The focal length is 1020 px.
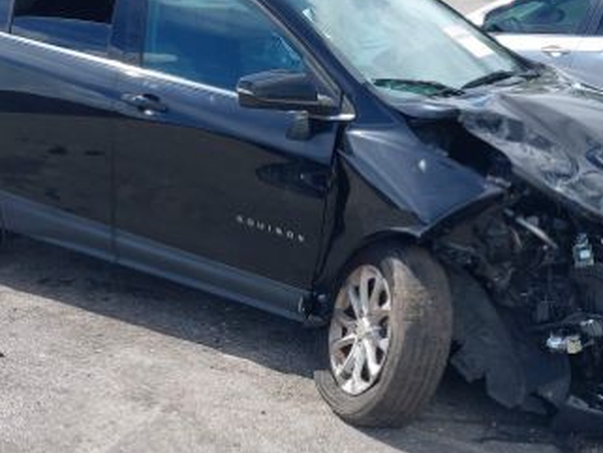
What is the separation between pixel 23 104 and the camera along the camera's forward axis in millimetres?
5146

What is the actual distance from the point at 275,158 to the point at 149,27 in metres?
1.02

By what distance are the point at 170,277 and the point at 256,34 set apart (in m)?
1.22

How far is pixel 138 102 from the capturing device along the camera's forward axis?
472cm

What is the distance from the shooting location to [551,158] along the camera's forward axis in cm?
387

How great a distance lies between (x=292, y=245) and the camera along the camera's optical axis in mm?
4358

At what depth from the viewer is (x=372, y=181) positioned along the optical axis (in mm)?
4056

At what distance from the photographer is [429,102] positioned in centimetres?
413

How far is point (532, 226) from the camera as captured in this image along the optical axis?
383 centimetres

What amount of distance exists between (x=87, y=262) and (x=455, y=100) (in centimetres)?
268

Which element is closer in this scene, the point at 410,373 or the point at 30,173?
the point at 410,373

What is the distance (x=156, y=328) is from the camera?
5.06 m

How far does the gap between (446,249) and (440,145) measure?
41 centimetres

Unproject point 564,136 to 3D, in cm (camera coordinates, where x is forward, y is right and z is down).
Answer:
(399, 102, -35)

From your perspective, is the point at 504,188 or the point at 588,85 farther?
the point at 588,85

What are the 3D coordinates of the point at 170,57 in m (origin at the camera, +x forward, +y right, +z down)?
(4.73, -0.61, -0.79)

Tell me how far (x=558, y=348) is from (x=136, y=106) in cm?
220

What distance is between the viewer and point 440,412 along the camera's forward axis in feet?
14.1

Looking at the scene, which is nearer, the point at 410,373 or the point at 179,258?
the point at 410,373

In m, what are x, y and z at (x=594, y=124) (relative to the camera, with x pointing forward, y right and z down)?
(4.13, 1.18, -0.41)

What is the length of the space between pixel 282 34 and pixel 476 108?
3.07 feet
